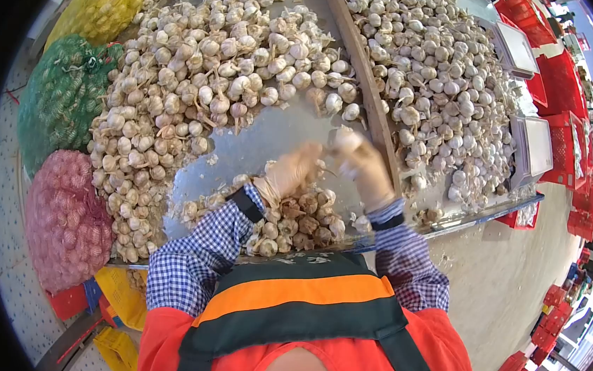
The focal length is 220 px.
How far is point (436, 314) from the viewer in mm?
239

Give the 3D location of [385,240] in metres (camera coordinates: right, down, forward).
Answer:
(0.169, 0.105, 0.377)

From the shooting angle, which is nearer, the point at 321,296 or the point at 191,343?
the point at 191,343

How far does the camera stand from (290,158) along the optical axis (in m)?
0.379

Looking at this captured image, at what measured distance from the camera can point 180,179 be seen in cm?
56.3

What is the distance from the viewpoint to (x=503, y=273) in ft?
5.050

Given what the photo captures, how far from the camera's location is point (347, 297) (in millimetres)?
226

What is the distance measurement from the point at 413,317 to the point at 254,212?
0.302 metres

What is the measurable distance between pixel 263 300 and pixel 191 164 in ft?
1.541

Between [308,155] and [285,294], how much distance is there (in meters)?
0.238

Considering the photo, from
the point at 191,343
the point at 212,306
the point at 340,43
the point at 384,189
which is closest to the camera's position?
the point at 191,343

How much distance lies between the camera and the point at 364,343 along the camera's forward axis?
16.9 cm

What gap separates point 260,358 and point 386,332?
0.134 metres

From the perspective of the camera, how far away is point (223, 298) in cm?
22.0

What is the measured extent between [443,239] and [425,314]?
6.153 feet

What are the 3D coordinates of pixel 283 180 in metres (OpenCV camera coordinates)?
(-0.022, -0.008, 0.364)

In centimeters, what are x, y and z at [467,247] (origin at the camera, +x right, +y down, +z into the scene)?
(174.3, 62.3, 164.7)

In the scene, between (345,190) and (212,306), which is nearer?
(212,306)

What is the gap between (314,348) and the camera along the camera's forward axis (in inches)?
6.60

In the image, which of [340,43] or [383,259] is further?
[340,43]

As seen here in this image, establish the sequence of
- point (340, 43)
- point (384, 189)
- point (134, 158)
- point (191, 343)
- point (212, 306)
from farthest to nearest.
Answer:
point (340, 43) → point (134, 158) → point (384, 189) → point (212, 306) → point (191, 343)

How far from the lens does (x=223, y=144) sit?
552 millimetres

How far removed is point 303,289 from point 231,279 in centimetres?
10.0
